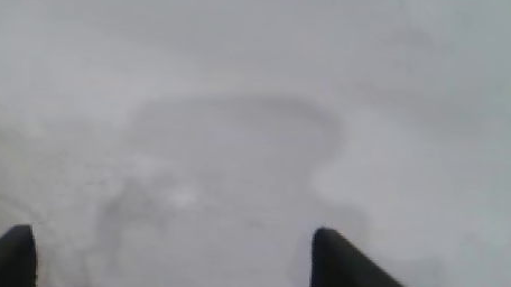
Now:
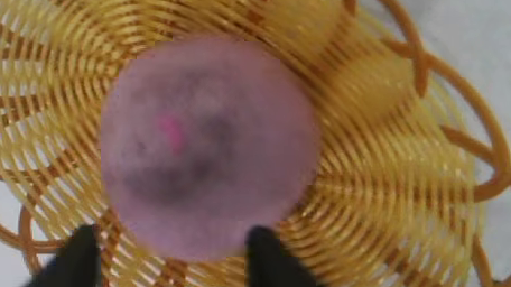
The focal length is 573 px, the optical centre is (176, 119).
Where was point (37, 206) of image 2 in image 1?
out of view
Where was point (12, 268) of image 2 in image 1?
out of view
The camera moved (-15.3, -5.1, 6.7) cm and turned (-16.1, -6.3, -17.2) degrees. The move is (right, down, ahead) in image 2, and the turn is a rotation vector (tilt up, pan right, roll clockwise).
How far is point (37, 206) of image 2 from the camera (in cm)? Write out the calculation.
Match in image 1: out of view, so can't triangulate
Estimated depth ≈ 18.0 cm
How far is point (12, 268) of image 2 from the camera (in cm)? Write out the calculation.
Match in image 1: out of view, so can't triangulate
Estimated depth ≈ 21.7 cm
